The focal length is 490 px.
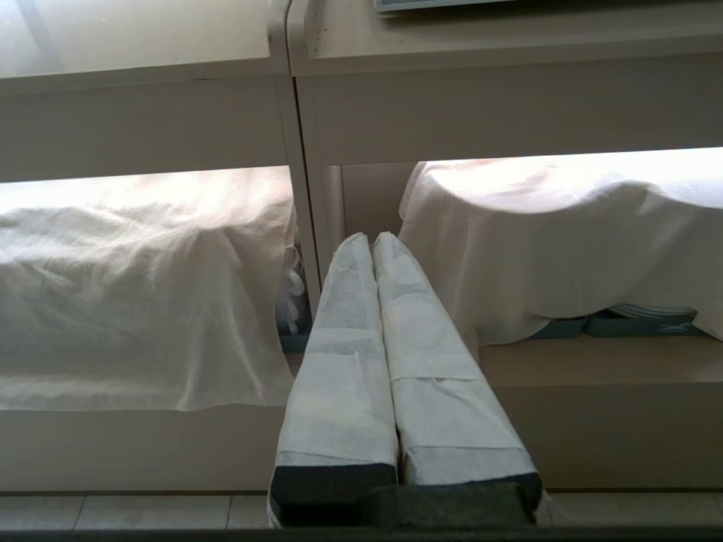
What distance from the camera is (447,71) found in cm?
43.1

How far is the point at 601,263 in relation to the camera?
726mm

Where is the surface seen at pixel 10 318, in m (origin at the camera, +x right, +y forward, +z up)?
(-0.562, 0.752, -0.076)

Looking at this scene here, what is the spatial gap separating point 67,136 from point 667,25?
54.6cm

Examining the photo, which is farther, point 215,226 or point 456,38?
point 215,226

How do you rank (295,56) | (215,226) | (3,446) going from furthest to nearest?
1. (3,446)
2. (215,226)
3. (295,56)

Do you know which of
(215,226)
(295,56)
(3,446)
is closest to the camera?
(295,56)

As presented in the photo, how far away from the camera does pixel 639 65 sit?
0.434 meters

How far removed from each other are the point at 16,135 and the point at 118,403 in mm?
454

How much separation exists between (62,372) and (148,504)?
418mm

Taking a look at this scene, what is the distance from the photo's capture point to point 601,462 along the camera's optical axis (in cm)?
94.3

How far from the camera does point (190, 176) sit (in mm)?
793

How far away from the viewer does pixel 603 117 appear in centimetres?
46.7

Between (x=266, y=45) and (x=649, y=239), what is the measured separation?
564 millimetres

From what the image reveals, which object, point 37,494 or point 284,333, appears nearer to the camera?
point 284,333

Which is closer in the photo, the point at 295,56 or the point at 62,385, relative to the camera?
the point at 295,56

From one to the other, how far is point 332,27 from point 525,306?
1.603 ft

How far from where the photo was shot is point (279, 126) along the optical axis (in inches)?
18.27

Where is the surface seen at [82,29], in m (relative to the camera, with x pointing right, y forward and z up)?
(-0.299, 0.512, 0.258)

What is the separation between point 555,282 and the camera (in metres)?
0.741

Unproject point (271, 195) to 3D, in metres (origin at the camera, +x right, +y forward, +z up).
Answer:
(-0.140, 0.753, 0.115)

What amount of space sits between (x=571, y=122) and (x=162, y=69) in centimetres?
37.0

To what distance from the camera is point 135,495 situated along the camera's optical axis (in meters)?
1.026
